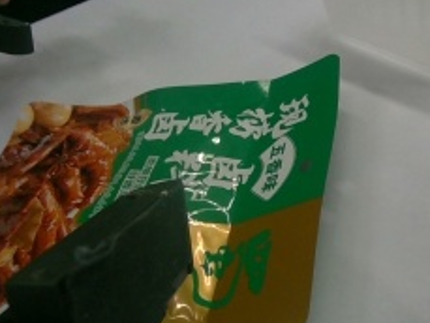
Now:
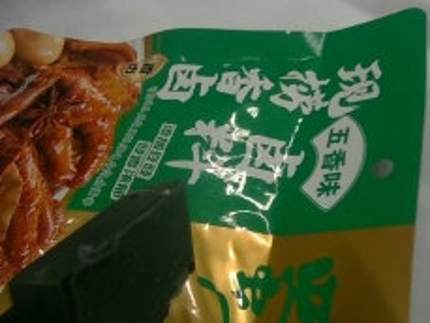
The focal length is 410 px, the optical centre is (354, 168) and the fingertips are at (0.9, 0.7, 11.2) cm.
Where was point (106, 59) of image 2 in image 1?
[104, 117]
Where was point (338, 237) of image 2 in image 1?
[274, 216]
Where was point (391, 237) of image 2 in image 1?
[307, 208]
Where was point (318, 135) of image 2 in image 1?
[264, 152]
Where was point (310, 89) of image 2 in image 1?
[259, 121]
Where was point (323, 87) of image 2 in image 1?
[269, 118]
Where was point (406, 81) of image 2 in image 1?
[325, 106]
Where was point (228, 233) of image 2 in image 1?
[197, 227]
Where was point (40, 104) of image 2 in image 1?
[54, 154]
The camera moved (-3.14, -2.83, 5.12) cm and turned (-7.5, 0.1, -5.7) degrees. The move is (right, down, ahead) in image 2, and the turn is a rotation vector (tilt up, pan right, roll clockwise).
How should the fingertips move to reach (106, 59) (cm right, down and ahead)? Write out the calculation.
Match in image 1: (104, 117)
Lens distortion: small
With the camera's turn undone = (104, 117) rotated by (7.5, -0.1, 5.7) degrees = (105, 36)
Disparity in y = 36 - 59 = -23 px
Pixels from centre = 36 - 168 = -132 px
Depth = (focal length · move down - pixels from centre · move ahead) / disparity = (410 · (-2.83) - (-132) · 5.12) / (-23) = (-1160.3 - (-675.84)) / (-23) = -484.46 / (-23) = 21.1 cm
Right of the camera ≈ -12.9 cm
Down from the camera ≈ -5.7 cm
From the fingertips = (right, down, depth) - fingertips = (-12.9, -5.7, 21.1) - (0.9, 0.7, 11.2) = (-13.8, -6.4, 9.9) cm
Between the fingers? no
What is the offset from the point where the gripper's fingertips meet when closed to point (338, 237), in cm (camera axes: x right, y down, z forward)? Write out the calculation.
Match in image 1: (274, 216)
Lens distortion: small
With the camera's turn undone = (274, 216) rotated by (7.5, -0.1, 5.7) degrees = (272, 154)
Disparity in y = 154 - 237 = -83 px
Pixels from centre = 154 - 168 = -14 px
Depth = (focal length · move down - pixels from centre · move ahead) / disparity = (410 · (-2.83) - (-14) · 5.12) / (-83) = (-1160.3 - (-71.68)) / (-83) = -1088.62 / (-83) = 13.1 cm
Right of the camera = (x - centre x) · depth / focal length = (338 - 354) · 13.1 / 410 = -0.5 cm
Down from the camera = (y - centre y) · depth / focal length = (237 - 168) · 13.1 / 410 = 2.2 cm
From the fingertips = (right, down, depth) - fingertips = (-0.5, 2.2, 13.1) - (0.9, 0.7, 11.2) = (-1.4, 1.5, 1.9) cm
Between the fingers? no
